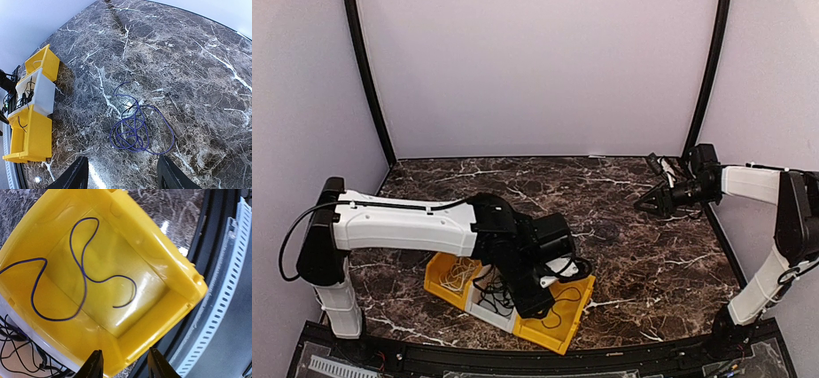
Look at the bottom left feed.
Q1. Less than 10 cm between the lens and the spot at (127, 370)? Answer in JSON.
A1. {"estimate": false}

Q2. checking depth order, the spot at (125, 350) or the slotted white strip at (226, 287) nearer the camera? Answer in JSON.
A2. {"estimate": "spot at (125, 350)"}

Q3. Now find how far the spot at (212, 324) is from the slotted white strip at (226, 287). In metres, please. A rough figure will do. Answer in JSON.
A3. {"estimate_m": 0.07}

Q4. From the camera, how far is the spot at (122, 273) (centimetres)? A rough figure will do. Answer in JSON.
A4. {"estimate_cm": 16}

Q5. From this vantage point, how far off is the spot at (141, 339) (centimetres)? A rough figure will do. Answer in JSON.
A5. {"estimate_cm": 14}

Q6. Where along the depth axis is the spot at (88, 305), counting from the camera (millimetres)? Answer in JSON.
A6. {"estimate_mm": 164}

